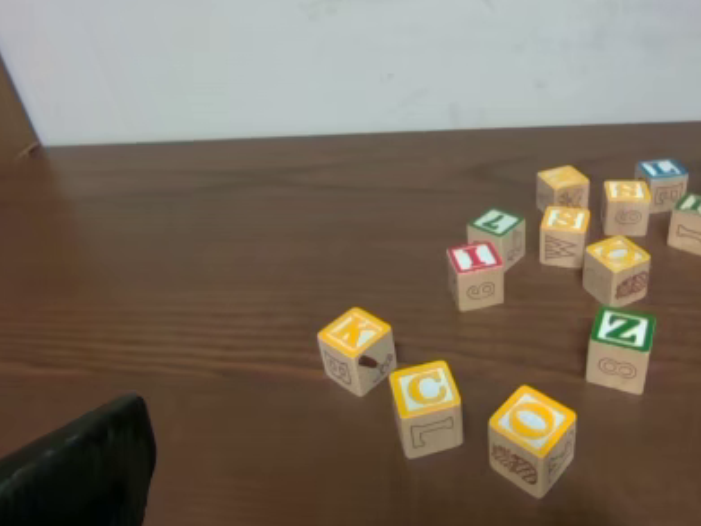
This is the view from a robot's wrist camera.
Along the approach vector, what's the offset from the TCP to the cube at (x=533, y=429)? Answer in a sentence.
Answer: The approach-axis offset between the TCP and the cube at (x=533, y=429) is 11.8 cm.
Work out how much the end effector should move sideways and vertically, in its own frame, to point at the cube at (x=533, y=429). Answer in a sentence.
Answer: The alignment correction needed for the cube at (x=533, y=429) in the tool frame is 4.7 cm right and 11.9 cm down.
